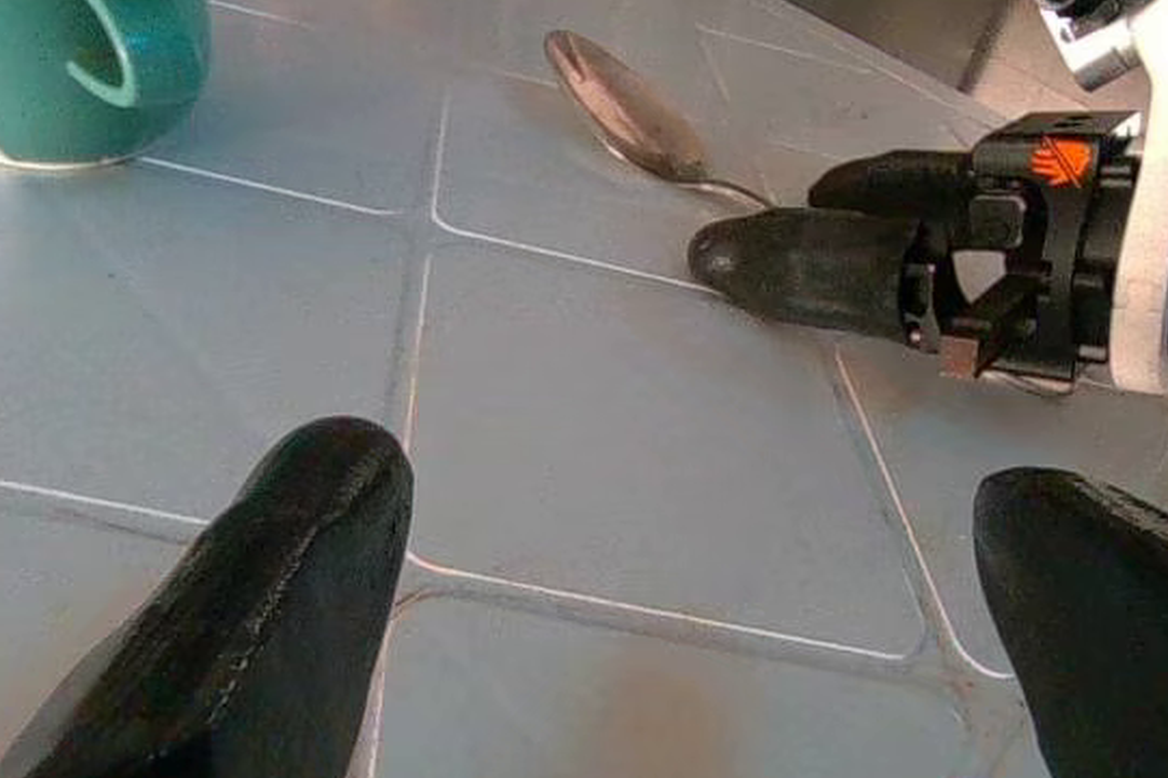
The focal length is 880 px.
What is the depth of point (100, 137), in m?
0.197
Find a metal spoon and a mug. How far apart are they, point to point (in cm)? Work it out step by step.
Metal spoon: pixel (637, 126), depth ≈ 27.5 cm
Mug: pixel (72, 14), depth ≈ 17.6 cm
Difference across the image ≈ 11.5 cm
Depth difference = 27.5 - 17.6 = 9.9 cm
Total distance = sqrt(difference across the image^2 + depth difference^2) = sqrt(11.5^2 + 9.9^2) = 15.2 cm
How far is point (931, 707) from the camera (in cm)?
16.0
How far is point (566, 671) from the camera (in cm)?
14.8
